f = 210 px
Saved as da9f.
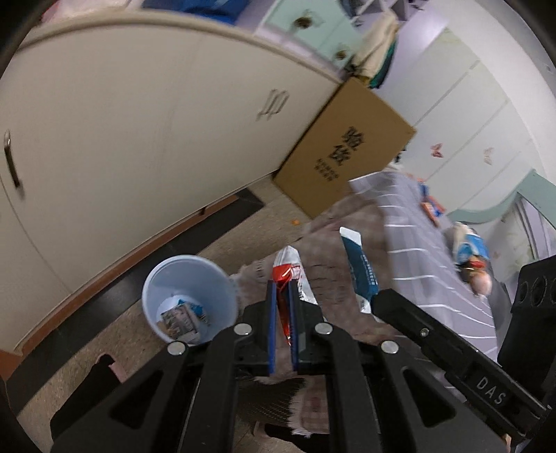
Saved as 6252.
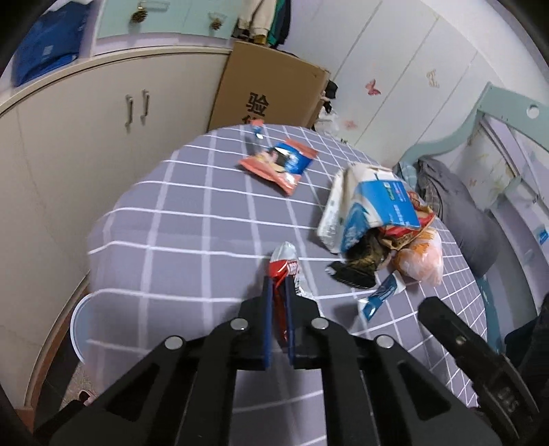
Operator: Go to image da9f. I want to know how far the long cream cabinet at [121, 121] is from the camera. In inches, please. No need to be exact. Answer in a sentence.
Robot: The picture puts the long cream cabinet at [121, 121] at a depth of 11 in.
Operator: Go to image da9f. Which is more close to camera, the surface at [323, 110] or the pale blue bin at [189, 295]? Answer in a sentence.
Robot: Of the surface at [323, 110] and the pale blue bin at [189, 295], the lower depth value goes to the pale blue bin at [189, 295].
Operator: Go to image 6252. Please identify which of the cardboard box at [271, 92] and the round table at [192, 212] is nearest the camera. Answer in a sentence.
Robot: Of the two, the cardboard box at [271, 92] and the round table at [192, 212], the one nearest the camera is the round table.
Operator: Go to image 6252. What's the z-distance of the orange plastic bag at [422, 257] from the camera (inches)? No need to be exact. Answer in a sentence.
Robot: The orange plastic bag at [422, 257] is at a depth of 7 in.
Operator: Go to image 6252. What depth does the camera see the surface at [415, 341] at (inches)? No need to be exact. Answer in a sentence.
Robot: From where the picture was taken, the surface at [415, 341] is about 6 in away.
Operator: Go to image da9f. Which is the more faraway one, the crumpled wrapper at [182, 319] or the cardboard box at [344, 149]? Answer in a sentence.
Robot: Of the crumpled wrapper at [182, 319] and the cardboard box at [344, 149], the one sitting further away is the cardboard box.
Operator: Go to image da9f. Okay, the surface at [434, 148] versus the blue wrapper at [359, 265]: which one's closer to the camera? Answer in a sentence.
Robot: Looking at the surface at [434, 148] and the blue wrapper at [359, 265], the camera sits closer to the blue wrapper at [359, 265].
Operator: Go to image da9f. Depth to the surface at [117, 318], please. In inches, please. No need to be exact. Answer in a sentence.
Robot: The surface at [117, 318] sits 21 in from the camera.
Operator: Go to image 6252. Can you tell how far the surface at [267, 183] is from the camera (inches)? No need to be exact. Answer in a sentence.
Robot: In camera coordinates, the surface at [267, 183] has a depth of 8 in.
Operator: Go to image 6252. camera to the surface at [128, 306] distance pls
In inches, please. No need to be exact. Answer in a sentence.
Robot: Judging by eye, the surface at [128, 306] is 4 in from the camera.
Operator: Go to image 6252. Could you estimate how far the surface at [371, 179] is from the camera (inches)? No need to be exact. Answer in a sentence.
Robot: From where the picture was taken, the surface at [371, 179] is about 7 in away.
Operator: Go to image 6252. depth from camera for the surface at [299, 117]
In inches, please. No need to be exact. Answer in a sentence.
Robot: The picture puts the surface at [299, 117] at a depth of 33 in.
